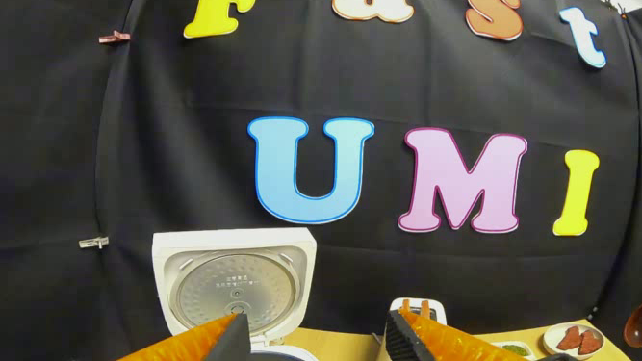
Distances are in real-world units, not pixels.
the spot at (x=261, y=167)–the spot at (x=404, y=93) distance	43.6 centimeters
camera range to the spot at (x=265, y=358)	42.9 centimeters
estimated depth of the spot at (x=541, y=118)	72.7 centimeters
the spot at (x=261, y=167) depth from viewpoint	79.0 centimeters
